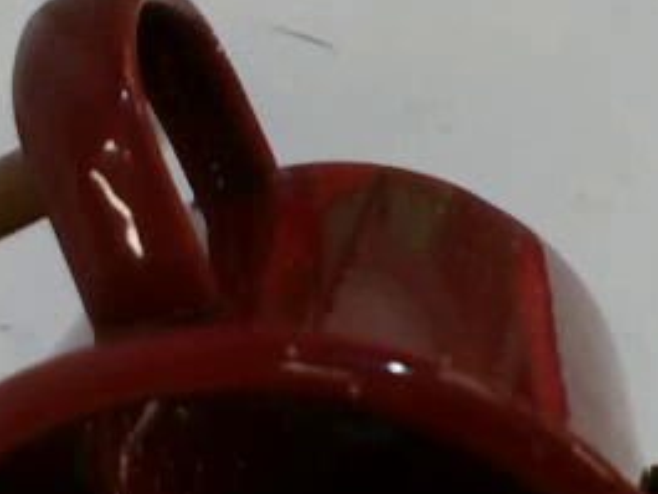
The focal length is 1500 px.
* **depth of pixel <358, 368>:** 122 mm
* **pixel <145, 291> camera range:** 131 mm
* **front-most of pixel <252, 371>, pixel <376, 6>:** pixel <252, 371>
* **sensor-to-pixel <617, 276> distance:** 532 mm
